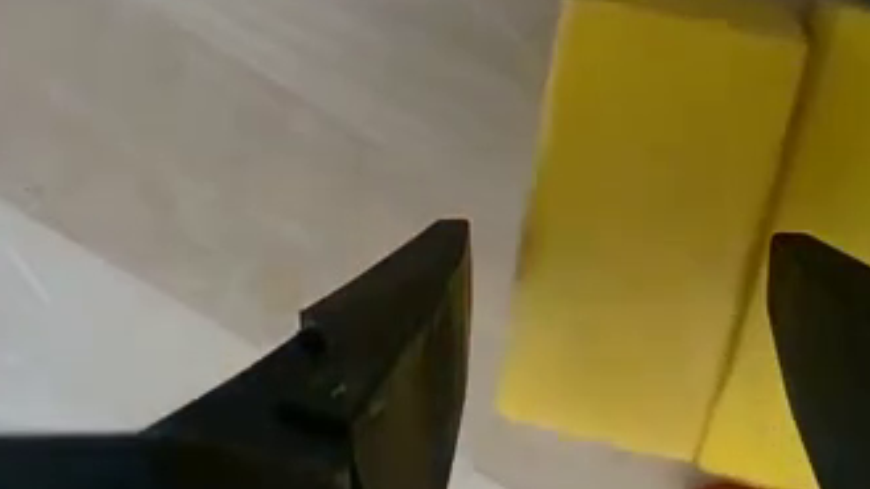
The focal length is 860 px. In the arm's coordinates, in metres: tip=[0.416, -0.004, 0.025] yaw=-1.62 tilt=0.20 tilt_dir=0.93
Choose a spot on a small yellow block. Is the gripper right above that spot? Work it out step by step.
Small yellow block: pixel (672, 85)
Going straight down, the gripper lands at: (644, 272)
Error right in the picture ≈ 0.003 m
Error up in the picture ≈ 0.025 m
Picture right, in the arm's axes = (cos(yaw), sin(yaw)) = (cos(-1.62), sin(-1.62)) = (-0.049, -0.999)
Picture up, in the arm's axes = (-sin(yaw), cos(yaw)) = (0.999, -0.049)
Move = error right * picture right + error up * picture up = 0.003 * (-0.049, -0.999) + 0.025 * (0.999, -0.049) = (0.025, -0.004) m
New position = tip + move = (0.416, -0.004) + (0.025, -0.004) = (0.441, -0.008) m
Length of the move = sqrt(0.025^2 + (-0.004)^2) = 0.025 m
Lined up (within 0.02 m)? 0.025 >= 0.02, so no
